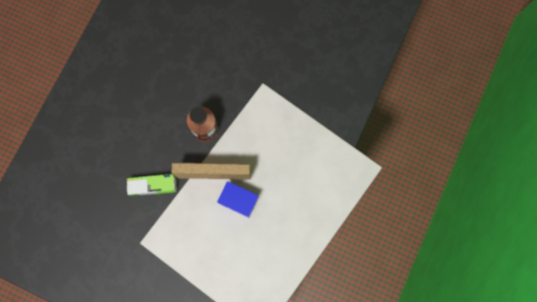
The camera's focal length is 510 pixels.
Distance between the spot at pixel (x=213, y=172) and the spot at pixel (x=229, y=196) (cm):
5.8
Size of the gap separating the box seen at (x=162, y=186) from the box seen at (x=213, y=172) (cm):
0.5
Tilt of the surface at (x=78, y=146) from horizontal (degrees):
0
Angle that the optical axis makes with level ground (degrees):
79
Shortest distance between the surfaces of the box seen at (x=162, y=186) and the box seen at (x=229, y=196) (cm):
8.5
